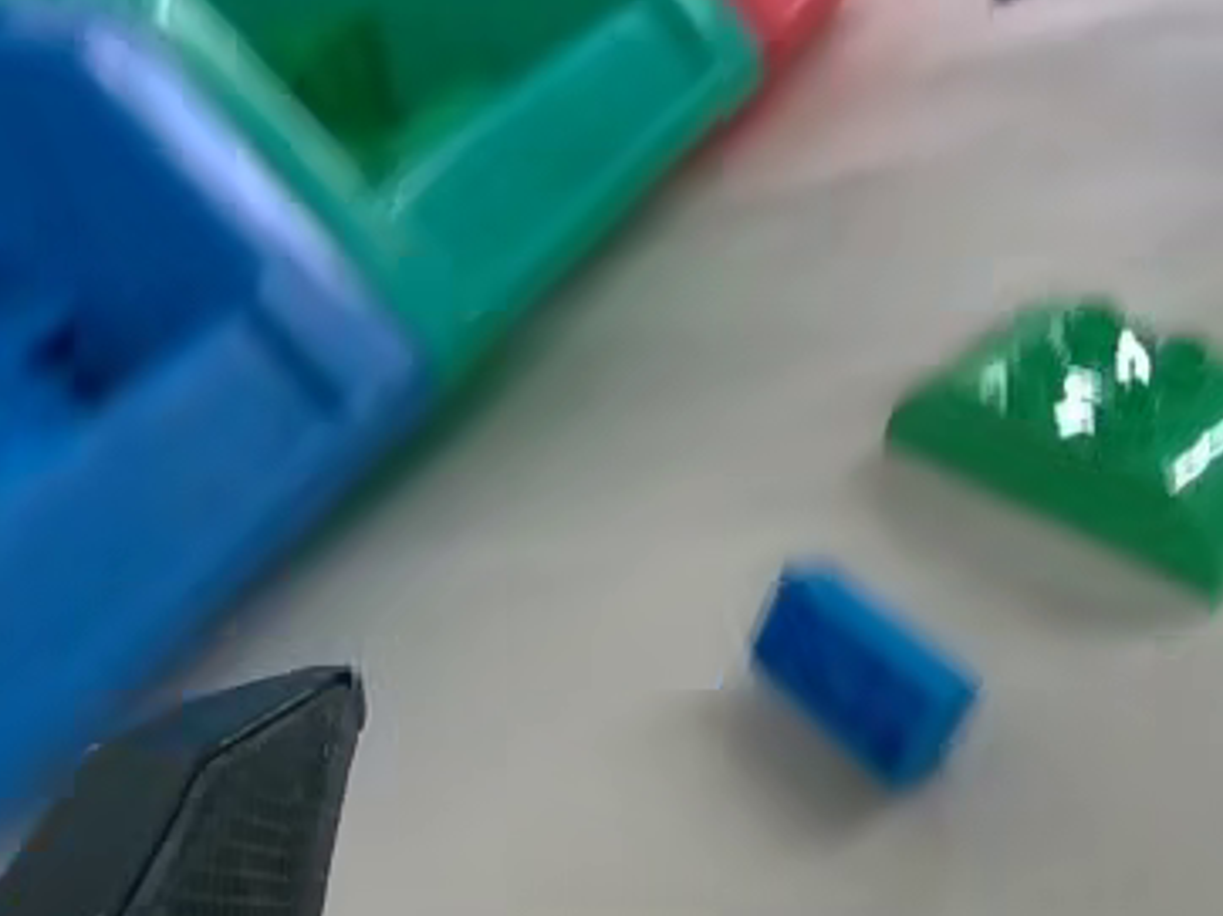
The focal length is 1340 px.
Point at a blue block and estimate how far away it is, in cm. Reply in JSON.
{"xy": [863, 670], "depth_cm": 17.4}
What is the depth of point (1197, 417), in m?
0.197
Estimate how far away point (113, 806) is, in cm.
7.0
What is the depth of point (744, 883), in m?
0.167
